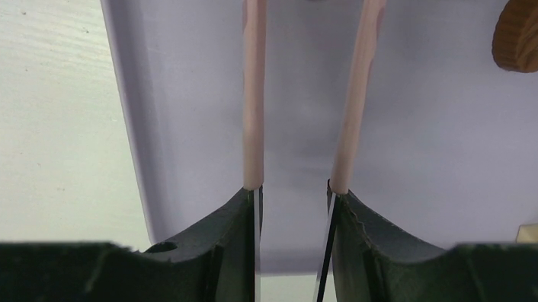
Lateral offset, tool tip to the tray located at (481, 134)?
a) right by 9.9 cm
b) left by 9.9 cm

a

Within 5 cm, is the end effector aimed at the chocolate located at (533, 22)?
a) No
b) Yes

a

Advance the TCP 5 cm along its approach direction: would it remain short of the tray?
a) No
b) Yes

a

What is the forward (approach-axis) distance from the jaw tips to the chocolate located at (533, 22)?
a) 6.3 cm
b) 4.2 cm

b

